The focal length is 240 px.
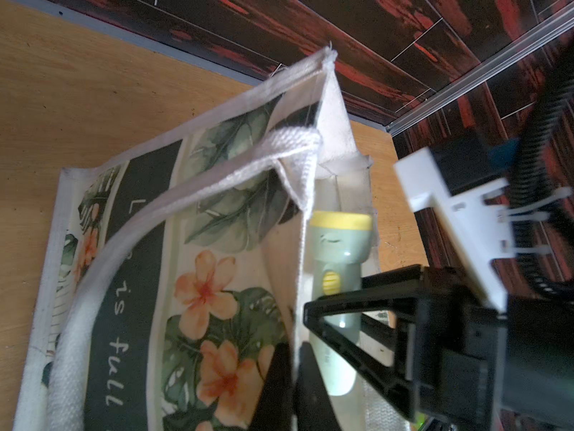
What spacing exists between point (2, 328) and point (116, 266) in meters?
0.163

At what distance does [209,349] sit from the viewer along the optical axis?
0.113 meters

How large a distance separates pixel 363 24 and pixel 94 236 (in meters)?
0.505

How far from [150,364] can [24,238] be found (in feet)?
0.726

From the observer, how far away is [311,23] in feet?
1.343

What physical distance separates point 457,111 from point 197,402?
87.3 centimetres

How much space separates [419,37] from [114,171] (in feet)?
1.935

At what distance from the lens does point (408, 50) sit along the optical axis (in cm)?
52.0

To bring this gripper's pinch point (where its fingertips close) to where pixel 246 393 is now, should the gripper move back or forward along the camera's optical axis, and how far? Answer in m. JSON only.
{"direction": "back", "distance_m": 0.028}

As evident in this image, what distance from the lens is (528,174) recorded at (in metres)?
0.119

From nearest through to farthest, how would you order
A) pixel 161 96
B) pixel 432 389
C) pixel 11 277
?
pixel 432 389 < pixel 11 277 < pixel 161 96

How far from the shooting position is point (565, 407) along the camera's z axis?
106 millimetres

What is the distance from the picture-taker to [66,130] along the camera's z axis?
0.929ft

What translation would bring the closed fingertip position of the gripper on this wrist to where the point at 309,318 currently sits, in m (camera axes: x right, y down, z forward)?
(0.015, 0.014, 0.068)

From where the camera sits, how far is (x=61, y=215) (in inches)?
10.06

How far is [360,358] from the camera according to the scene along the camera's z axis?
0.458 feet

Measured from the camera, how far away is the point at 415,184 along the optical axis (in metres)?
0.135

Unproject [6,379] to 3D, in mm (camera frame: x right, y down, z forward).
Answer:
(-242, 132, 207)

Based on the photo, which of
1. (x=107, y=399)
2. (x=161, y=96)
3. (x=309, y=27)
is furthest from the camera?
(x=309, y=27)

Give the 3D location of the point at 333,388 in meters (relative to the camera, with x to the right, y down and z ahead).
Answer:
(0.030, 0.106, 0.157)

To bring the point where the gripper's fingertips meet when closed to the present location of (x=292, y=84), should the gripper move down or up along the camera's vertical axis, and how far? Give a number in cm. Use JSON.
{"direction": "up", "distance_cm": 11.4}

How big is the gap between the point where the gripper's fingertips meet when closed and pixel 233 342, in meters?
0.028

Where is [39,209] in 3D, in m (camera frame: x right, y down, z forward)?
(-0.257, -0.005, 0.249)

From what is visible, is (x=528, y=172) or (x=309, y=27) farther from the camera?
(x=309, y=27)

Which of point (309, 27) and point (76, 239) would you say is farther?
point (309, 27)

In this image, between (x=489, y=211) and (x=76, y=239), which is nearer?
(x=489, y=211)

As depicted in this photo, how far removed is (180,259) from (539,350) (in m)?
0.181
